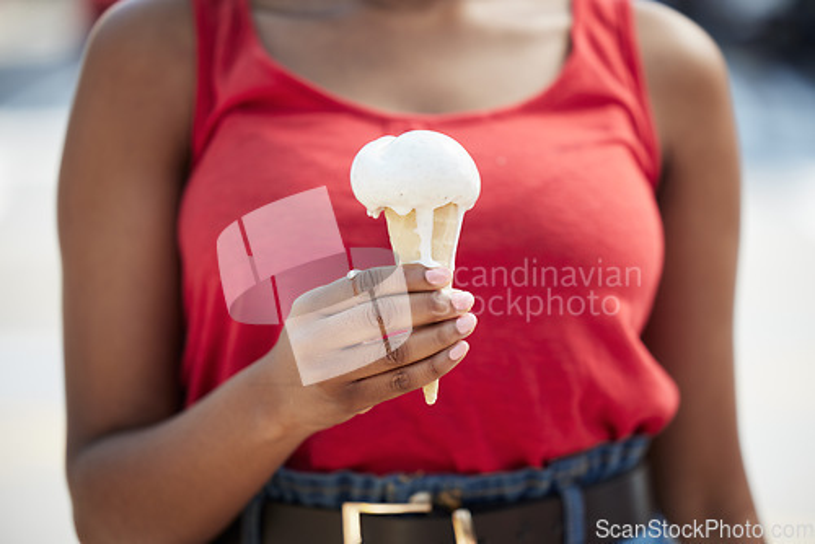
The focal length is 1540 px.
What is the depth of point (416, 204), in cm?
77.4
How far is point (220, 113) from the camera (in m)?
0.959
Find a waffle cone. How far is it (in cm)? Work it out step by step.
Location: (437, 248)
Edge pixels: (414, 210), (432, 403)
Size in the image = √((432 − 414)² + (403 − 210)²) = 194 px
Real size ≈ 9.8 cm
Depth = focal length × real size / size in the image = 1540 × 9.8 / 194 = 77.8 cm
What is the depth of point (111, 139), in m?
0.956
